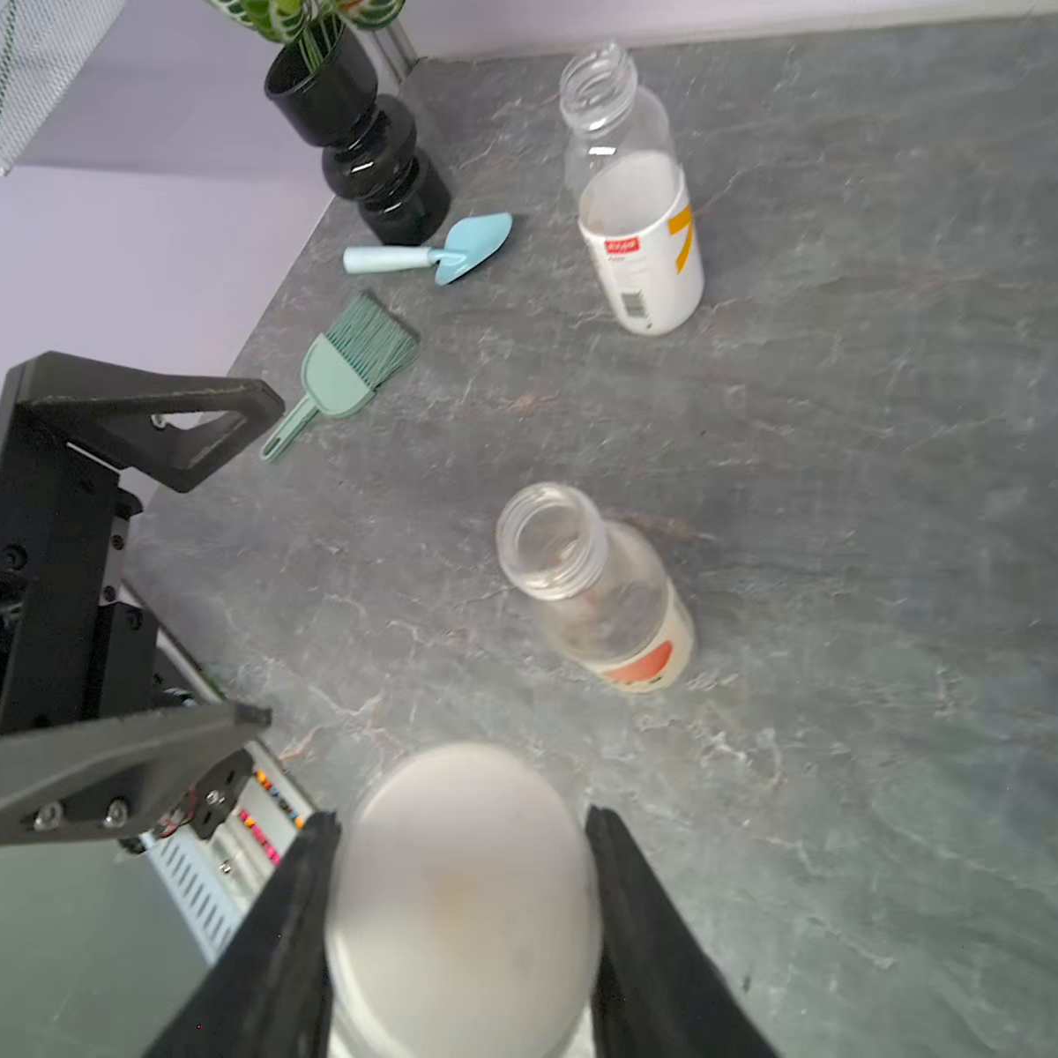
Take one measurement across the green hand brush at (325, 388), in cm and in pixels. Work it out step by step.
Real size ≈ 18.9 cm
Edge pixels: (262, 455), (392, 318)
Size in pixels = sqrt((392 - 262)^2 + (455 - 318)^2) = 189 px
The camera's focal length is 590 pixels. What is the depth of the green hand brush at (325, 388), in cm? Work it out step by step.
Distance = focal length * real size / size in pixels = 590 * 18.9 / 189 = 59.0 cm
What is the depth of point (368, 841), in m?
0.09
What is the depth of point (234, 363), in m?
0.71
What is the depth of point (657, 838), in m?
0.34
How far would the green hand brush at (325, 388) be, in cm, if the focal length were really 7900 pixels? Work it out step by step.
Distance = focal length * real size / size in pixels = 7900 * 18.9 / 189 = 790.0 cm
